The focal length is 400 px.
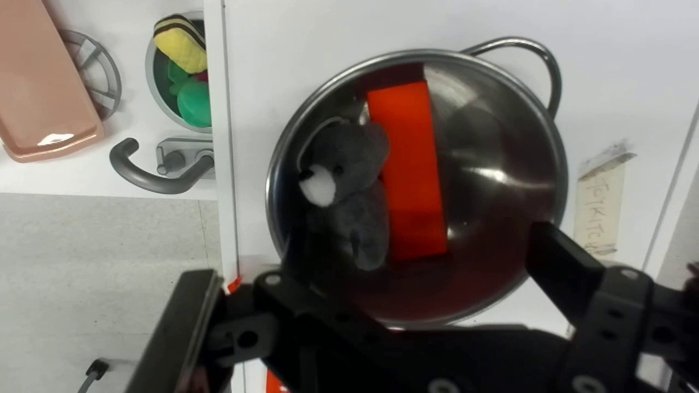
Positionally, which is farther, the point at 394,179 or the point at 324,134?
the point at 394,179

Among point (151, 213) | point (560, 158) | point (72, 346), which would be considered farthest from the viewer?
point (72, 346)

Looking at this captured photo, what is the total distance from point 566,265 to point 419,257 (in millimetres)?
77

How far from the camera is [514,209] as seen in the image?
0.186m

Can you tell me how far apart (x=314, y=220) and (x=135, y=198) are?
112.5 cm

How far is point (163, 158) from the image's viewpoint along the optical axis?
55.9cm

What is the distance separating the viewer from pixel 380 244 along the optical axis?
0.178 metres

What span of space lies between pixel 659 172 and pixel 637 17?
0.079m

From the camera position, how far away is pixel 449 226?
0.203 meters

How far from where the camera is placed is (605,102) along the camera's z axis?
199 mm

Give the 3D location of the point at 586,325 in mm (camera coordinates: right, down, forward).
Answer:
(52, 28, 88)

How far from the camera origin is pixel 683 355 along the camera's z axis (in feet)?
0.370

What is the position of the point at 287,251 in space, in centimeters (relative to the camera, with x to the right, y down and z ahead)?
(-2.0, 1.8, 13.1)

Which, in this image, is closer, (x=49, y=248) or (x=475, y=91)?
(x=475, y=91)

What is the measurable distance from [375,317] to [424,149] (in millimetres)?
79

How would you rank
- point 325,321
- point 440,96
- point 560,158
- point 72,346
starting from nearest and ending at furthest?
1. point 325,321
2. point 560,158
3. point 440,96
4. point 72,346

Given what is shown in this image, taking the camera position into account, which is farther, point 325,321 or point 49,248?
point 49,248

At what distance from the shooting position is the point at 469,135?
0.191m

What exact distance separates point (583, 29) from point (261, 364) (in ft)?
0.847

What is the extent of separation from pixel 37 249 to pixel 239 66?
1.353 meters

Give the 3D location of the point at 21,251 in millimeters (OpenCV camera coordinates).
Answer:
(-984, 168, 1206)

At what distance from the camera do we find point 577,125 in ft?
0.667

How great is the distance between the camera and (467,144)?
193mm
